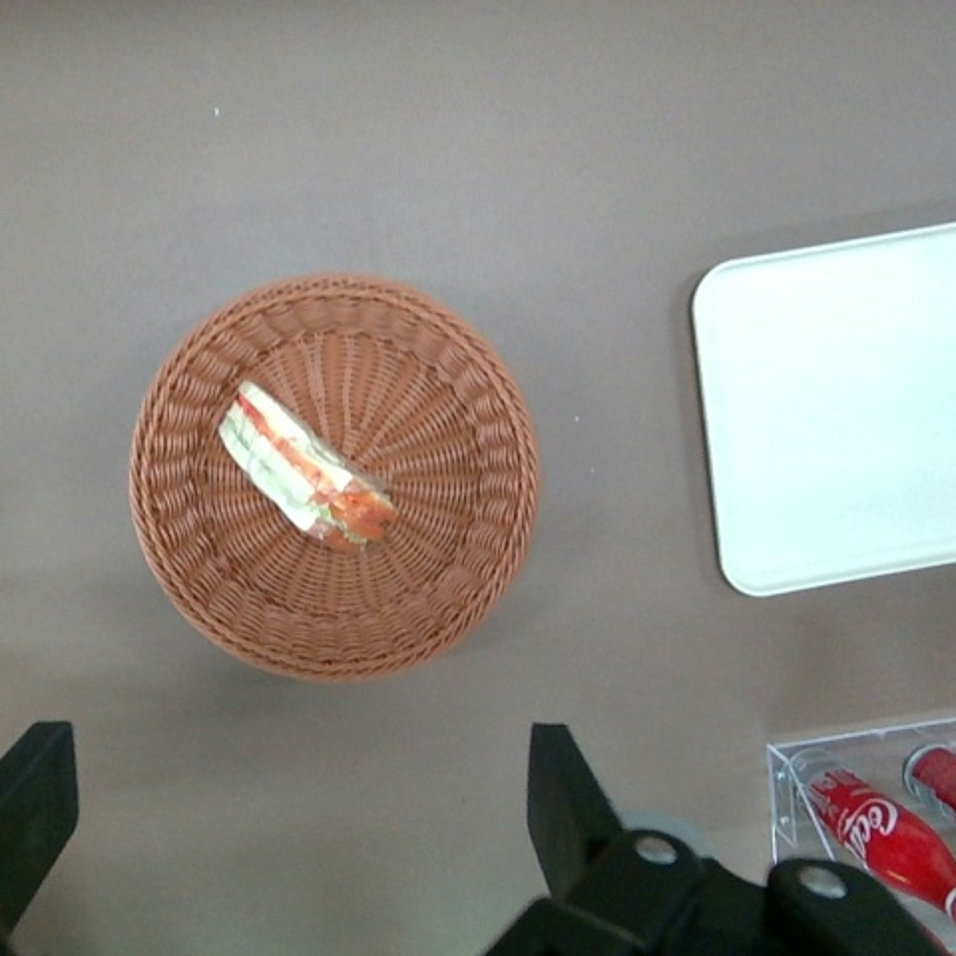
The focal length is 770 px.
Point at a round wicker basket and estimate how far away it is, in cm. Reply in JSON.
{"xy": [421, 580], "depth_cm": 60.2}
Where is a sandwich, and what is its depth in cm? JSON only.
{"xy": [305, 469], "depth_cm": 50.0}
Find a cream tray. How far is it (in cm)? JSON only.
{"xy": [869, 409], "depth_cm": 60.6}
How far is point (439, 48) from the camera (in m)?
0.569
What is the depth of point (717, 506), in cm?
61.4
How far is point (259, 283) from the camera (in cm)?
58.8
